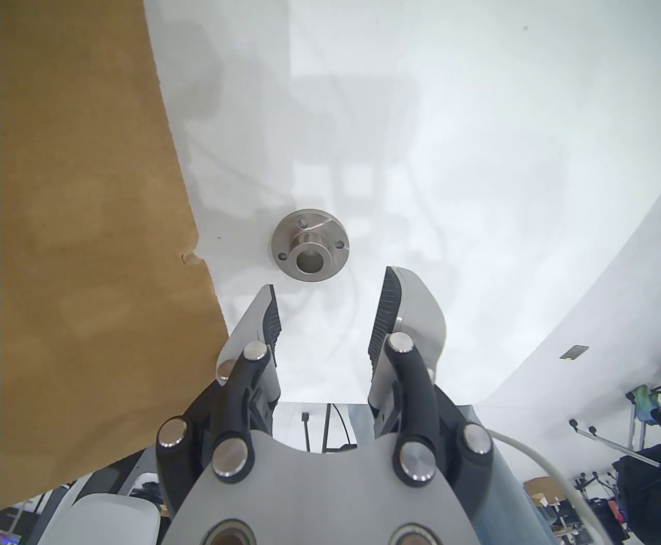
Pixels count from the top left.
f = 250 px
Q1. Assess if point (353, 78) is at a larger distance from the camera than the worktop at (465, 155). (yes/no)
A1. No.

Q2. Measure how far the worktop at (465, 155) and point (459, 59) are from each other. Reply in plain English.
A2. Approximately 5.2 cm.

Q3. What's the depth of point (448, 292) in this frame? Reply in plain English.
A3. Its depth is about 21.9 cm.

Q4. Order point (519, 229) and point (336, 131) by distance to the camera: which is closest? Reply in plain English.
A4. Point (336, 131) is closer.

